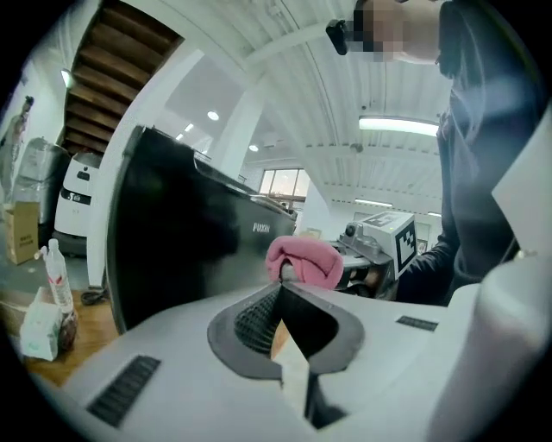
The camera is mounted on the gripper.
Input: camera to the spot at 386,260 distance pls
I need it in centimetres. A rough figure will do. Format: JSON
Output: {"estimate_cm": 13}
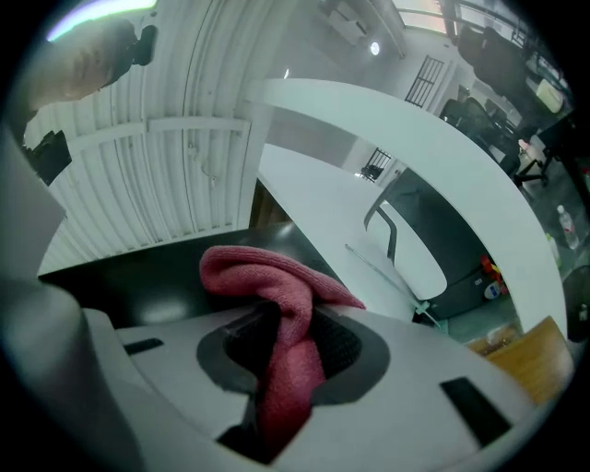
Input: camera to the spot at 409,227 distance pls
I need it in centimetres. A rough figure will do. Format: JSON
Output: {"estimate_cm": 78}
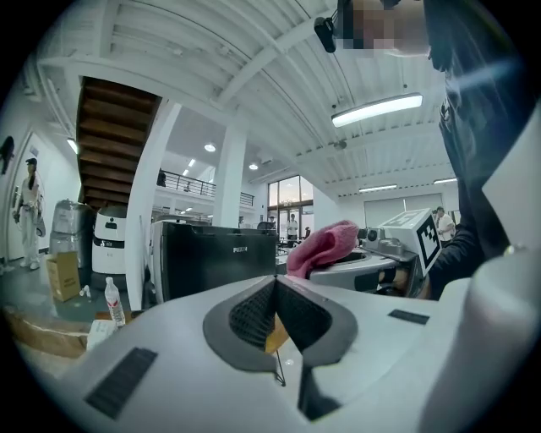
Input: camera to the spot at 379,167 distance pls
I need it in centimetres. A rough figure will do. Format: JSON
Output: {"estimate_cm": 281}
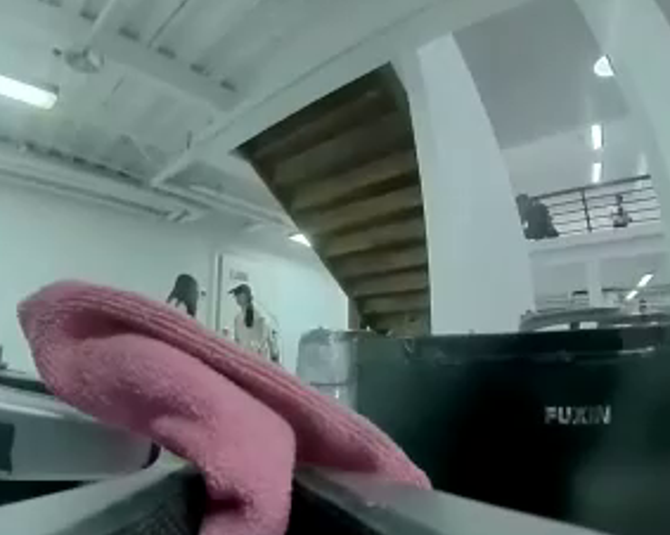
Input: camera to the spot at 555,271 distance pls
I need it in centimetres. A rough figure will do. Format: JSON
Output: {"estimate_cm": 646}
